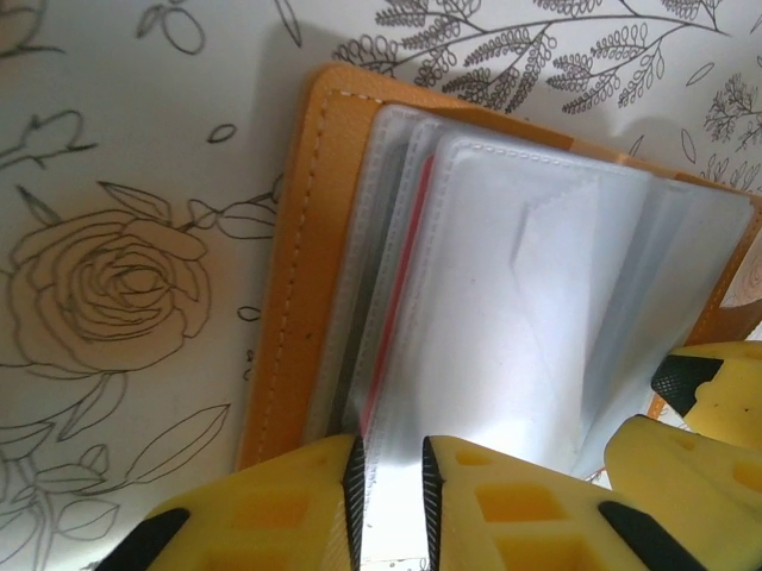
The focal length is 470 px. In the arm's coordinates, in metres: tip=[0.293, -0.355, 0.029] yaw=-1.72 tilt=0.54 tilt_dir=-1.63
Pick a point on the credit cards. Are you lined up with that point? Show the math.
Credit cards: at (399, 297)
Spot straight below the gripper: (382, 442)
Error right in the image ≈ 0.004 m
Error up in the image ≈ 0.033 m
Image right, in the arm's axes = (cos(yaw), sin(yaw)) = (cos(-1.72), sin(-1.72)) = (-0.149, -0.989)
Image up, in the arm's axes = (-sin(yaw), cos(yaw)) = (0.989, -0.149)
Move = error right * image right + error up * image up = 0.004 * (-0.149, -0.989) + 0.033 * (0.989, -0.149) = (0.032, -0.009) m
New position = tip + move = (0.293, -0.355) + (0.032, -0.009) = (0.325, -0.364) m
Distance to move = sqrt(0.032^2 + (-0.009)^2) = 0.033 m
Lined up (within 0.02 m)? 0.033 >= 0.02, so no
